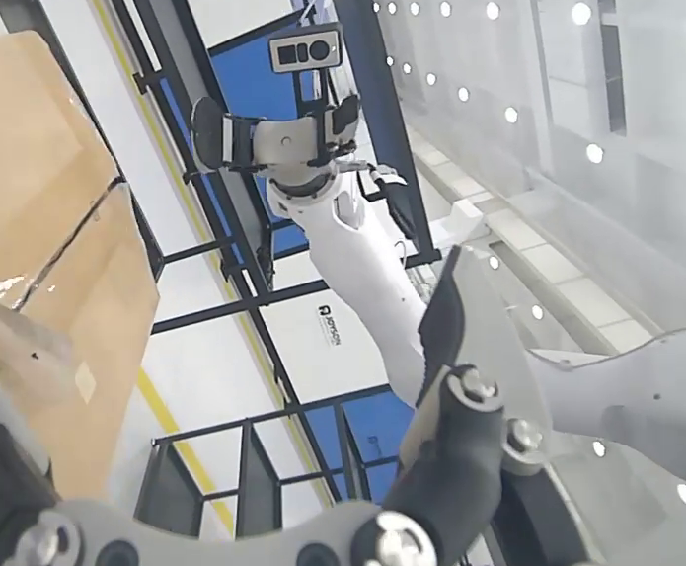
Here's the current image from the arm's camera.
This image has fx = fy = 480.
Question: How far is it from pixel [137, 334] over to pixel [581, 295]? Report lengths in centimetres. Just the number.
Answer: 565.8

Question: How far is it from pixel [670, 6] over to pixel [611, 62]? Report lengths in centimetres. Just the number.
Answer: 60.1

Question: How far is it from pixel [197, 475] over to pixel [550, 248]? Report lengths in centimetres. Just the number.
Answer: 471.7

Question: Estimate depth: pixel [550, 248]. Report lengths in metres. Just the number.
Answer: 5.681

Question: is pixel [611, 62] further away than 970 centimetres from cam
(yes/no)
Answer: No

